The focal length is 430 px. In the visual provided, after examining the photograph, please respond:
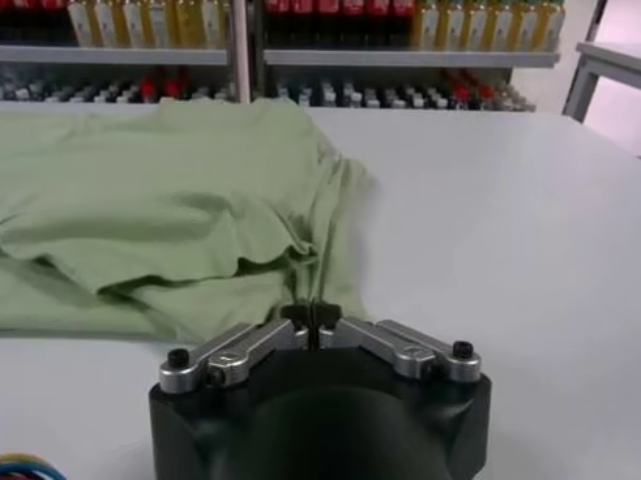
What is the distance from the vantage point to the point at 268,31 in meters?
1.23

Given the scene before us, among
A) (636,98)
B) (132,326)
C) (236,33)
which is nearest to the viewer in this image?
(132,326)

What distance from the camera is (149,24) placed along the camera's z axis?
1.21 m

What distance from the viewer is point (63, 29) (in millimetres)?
1203

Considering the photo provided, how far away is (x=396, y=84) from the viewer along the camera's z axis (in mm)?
1507

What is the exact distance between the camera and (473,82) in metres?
1.42

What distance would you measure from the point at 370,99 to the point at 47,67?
1079 mm

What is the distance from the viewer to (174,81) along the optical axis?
1.37 m

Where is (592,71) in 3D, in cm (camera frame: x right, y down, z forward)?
(69.2, -43.0, 108.0)

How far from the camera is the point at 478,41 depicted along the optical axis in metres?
1.25

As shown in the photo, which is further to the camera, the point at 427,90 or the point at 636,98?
the point at 636,98

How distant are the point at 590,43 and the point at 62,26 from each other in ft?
4.64

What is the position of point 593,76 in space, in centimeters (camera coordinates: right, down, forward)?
(71.8, -43.0, 111.5)

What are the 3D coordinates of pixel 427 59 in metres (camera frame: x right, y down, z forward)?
(0.312, -0.527, 1.244)

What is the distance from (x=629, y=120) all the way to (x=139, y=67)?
2.25 metres

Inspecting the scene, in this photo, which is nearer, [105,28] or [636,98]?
[105,28]

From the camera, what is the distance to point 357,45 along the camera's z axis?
1.27 metres

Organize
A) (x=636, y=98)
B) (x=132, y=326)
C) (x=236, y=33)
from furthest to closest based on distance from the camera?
(x=636, y=98) > (x=236, y=33) > (x=132, y=326)

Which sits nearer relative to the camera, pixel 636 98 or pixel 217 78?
pixel 217 78

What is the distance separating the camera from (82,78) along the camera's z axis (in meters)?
1.46

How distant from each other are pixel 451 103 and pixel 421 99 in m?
0.10

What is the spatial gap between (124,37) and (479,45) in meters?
1.03

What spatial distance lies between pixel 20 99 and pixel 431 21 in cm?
123.6
